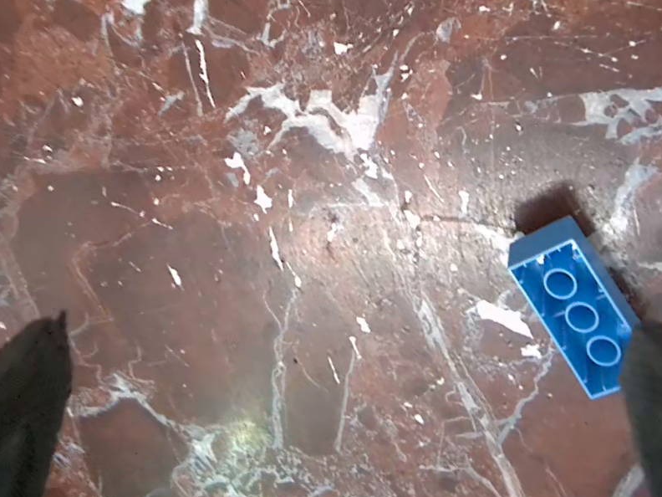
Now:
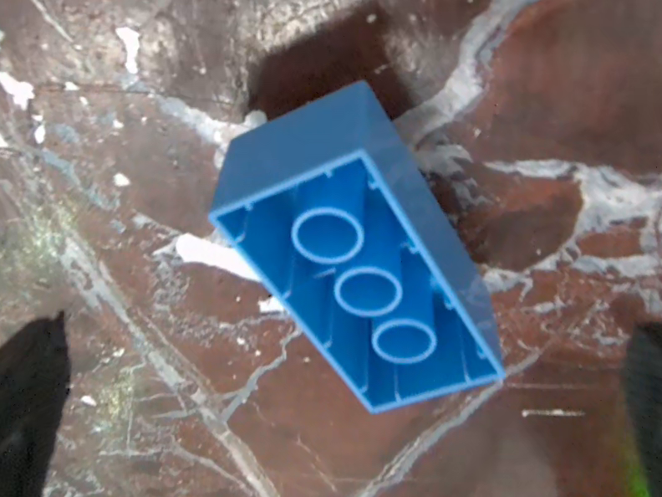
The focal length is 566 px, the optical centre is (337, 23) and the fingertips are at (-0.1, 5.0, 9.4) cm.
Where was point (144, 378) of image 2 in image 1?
[453, 403]
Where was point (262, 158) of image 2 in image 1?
[524, 248]
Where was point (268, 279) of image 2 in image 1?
[532, 312]
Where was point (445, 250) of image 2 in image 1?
[621, 302]
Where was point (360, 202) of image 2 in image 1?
[574, 266]
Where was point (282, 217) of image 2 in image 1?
[538, 273]
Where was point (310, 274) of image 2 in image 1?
[553, 305]
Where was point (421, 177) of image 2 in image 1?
[605, 269]
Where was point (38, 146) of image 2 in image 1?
[417, 248]
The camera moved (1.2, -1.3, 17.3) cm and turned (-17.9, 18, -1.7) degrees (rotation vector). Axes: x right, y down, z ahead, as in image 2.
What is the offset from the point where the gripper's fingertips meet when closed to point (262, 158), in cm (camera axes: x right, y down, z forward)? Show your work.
In image 1: (524, 248)
Lens distortion: small, but non-square pixels can throw off triangulation
Estimated depth ≈ 10.3 cm
Right of the camera ≈ -1.4 cm
Down from the camera ≈ 2.3 cm
Offset = (right, down, depth) - fingertips = (-1.4, 2.3, 10.3) - (-0.1, 5.0, 9.4) = (-1.3, -2.7, 0.9) cm
Between the fingers? no
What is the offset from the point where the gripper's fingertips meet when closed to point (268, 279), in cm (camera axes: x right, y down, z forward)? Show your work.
In image 1: (532, 312)
Lens distortion: small, but non-square pixels can throw off triangulation
Estimated depth ≈ 10.6 cm
Right of the camera ≈ -1.3 cm
Down from the camera ≈ 4.5 cm
Offset = (right, down, depth) - fingertips = (-1.3, 4.5, 10.6) - (-0.1, 5.0, 9.4) = (-1.2, -0.5, 1.2) cm
Between the fingers? maybe
